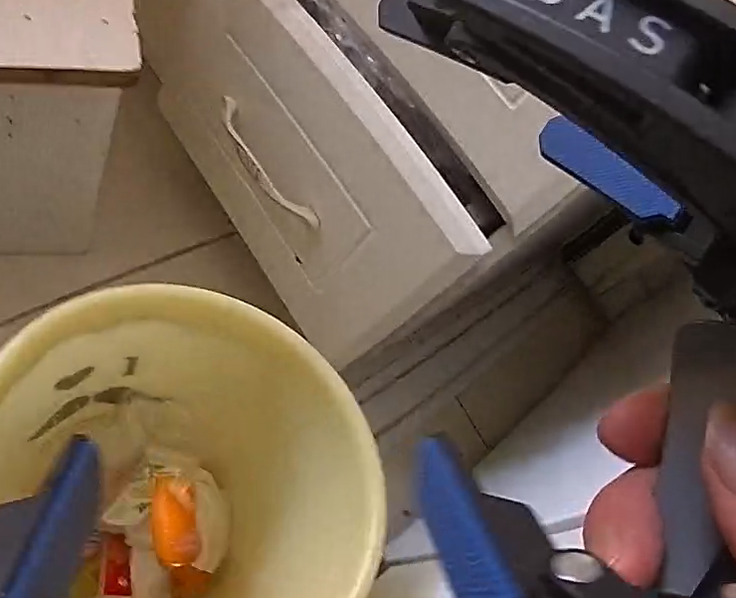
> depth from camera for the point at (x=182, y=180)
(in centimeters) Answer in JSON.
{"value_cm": 65.5}
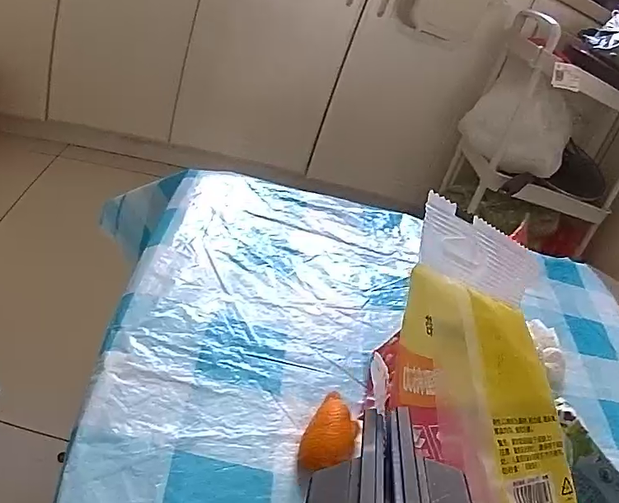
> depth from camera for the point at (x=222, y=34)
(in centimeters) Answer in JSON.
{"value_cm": 110.8}
